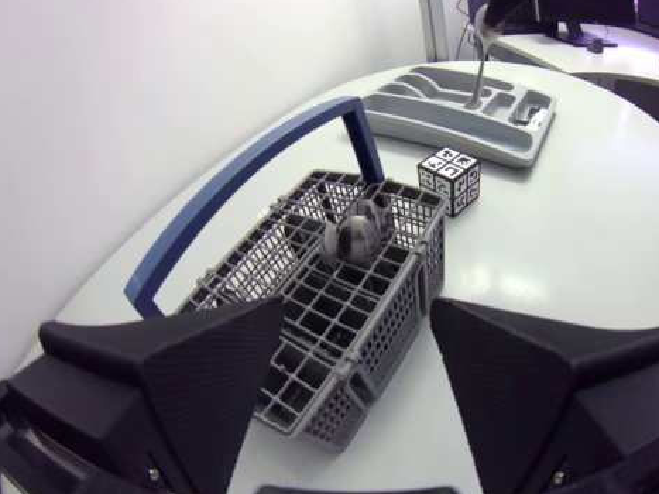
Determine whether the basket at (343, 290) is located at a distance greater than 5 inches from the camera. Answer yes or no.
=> Yes
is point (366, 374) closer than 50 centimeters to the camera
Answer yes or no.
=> Yes
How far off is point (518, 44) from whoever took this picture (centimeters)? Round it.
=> 86 centimeters, roughly.
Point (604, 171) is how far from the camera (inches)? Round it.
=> Maybe 14 inches.
